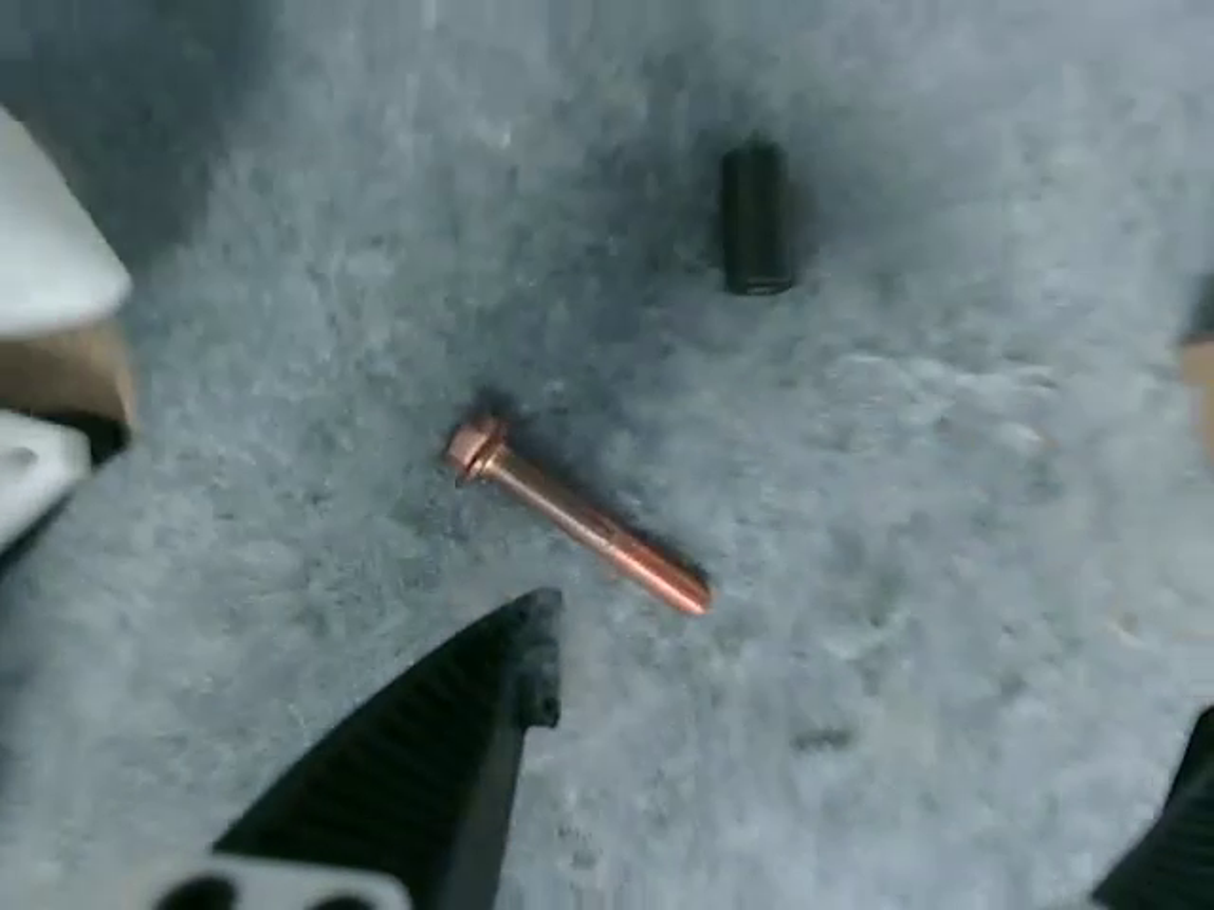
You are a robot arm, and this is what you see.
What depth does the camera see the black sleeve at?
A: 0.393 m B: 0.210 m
B
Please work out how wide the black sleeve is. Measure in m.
0.017 m
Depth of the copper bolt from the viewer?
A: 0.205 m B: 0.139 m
A
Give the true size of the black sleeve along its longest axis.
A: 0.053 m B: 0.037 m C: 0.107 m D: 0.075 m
B
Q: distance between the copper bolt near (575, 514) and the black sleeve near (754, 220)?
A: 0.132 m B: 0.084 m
B
